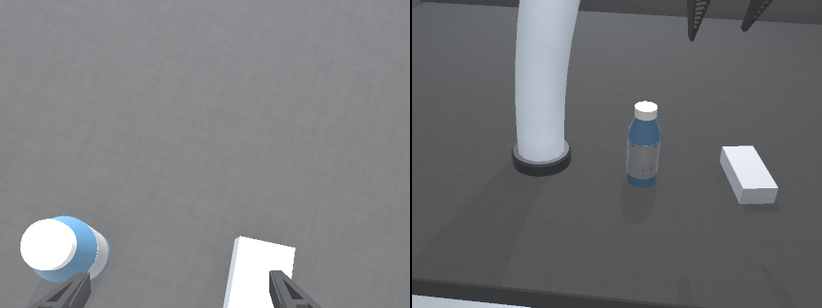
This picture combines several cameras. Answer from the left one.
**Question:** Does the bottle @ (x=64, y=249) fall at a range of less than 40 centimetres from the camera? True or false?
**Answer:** true

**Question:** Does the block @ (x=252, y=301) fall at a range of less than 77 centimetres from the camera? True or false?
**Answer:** true

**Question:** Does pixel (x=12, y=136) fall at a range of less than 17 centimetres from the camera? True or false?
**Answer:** false

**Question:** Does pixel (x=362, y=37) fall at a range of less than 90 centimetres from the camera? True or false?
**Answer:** true

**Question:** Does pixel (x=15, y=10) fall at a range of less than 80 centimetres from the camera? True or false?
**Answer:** true

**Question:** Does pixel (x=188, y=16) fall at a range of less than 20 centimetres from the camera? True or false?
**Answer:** false

